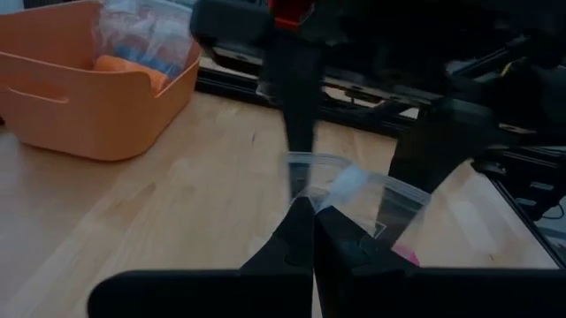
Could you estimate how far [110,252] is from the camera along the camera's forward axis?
25.2 cm

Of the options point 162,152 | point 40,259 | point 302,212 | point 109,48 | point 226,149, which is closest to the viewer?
point 302,212

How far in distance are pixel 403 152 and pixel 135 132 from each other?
29.5 cm

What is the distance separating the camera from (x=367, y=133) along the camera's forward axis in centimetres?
54.6

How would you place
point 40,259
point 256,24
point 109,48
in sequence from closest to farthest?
1. point 256,24
2. point 40,259
3. point 109,48

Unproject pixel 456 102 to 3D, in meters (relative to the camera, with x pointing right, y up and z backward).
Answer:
(0.082, 0.028, -0.135)

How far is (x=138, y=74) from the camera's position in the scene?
0.281 meters

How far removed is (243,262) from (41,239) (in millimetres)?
178

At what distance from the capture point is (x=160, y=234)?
277mm

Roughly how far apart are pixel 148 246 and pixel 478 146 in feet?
0.883

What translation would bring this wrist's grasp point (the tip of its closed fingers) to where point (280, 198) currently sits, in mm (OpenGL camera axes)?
(-15, -27, -246)

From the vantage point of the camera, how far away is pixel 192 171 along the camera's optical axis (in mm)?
357

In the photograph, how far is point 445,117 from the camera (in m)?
0.129

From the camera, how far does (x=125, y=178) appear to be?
324 mm

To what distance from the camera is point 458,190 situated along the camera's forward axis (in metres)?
0.457

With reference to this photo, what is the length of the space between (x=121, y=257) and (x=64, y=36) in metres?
0.339

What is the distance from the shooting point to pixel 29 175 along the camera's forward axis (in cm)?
29.9

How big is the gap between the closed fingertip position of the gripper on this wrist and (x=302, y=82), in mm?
57

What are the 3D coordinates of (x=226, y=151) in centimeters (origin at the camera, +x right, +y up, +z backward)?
(-8.2, 1.4, -40.6)

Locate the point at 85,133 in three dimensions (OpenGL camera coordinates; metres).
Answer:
(-0.212, 0.029, -0.302)

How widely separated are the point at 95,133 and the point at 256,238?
204 mm

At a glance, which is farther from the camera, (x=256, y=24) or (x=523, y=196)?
(x=523, y=196)

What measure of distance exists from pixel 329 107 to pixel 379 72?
429 mm

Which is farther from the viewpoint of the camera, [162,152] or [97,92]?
[162,152]

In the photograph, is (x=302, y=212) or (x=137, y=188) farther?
(x=137, y=188)

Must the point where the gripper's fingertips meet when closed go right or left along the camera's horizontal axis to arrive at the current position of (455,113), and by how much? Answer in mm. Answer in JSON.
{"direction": "right", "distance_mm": 67}

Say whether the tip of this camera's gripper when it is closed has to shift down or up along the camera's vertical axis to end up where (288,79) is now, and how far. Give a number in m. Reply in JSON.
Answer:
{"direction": "up", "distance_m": 0.056}
